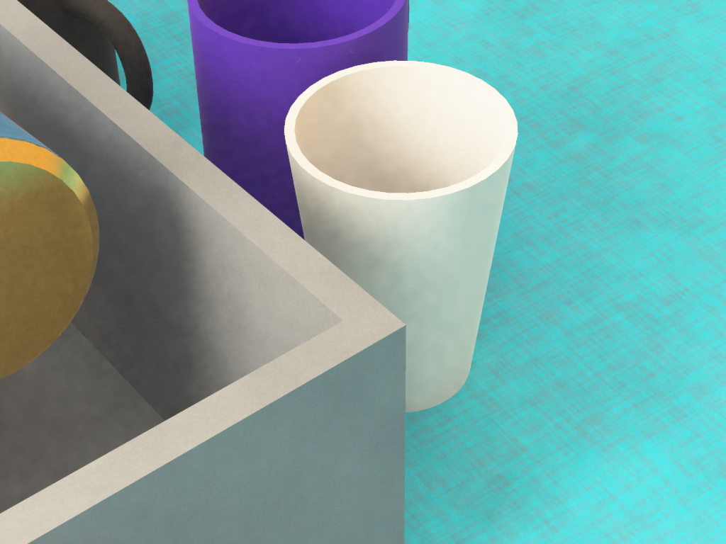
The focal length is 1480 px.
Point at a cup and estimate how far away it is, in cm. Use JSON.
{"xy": [411, 232], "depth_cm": 41.8}
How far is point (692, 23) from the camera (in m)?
0.651
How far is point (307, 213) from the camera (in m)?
0.435
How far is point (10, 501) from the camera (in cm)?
45.2
